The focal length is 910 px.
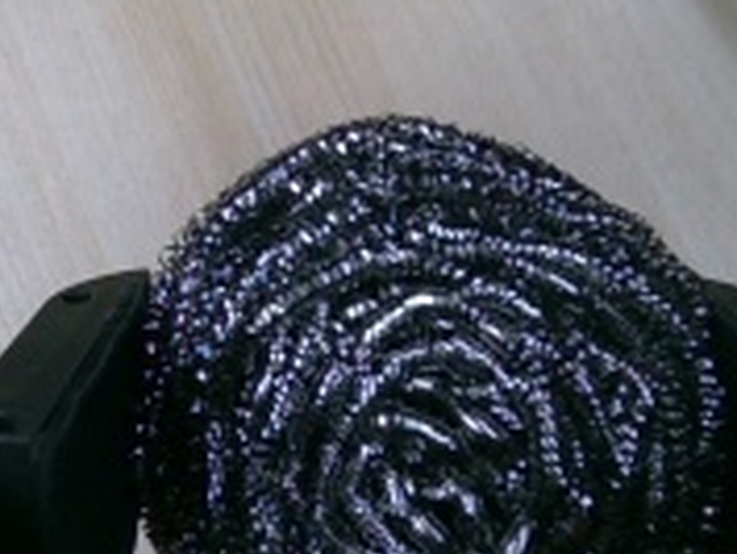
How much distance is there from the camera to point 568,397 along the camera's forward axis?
68 millimetres

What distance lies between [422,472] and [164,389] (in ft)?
0.073

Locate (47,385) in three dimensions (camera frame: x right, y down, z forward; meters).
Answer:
(-0.026, 0.009, 0.071)

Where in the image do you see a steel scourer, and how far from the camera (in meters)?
(430, 426), 0.067 meters

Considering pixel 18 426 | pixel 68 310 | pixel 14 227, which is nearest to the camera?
pixel 18 426

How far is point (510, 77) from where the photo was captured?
0.527ft

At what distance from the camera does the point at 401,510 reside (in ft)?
0.221

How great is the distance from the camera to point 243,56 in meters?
0.160

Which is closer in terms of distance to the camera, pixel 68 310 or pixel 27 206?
pixel 68 310

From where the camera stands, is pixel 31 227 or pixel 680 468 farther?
pixel 31 227

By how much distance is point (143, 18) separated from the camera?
0.160 m

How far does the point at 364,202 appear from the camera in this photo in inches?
2.79

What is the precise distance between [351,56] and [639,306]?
0.103 m

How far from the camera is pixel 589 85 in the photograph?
16.1 centimetres

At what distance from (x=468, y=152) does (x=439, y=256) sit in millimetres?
10

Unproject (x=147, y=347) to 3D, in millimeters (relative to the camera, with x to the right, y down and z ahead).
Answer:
(-19, 6, 76)

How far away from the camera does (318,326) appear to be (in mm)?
69
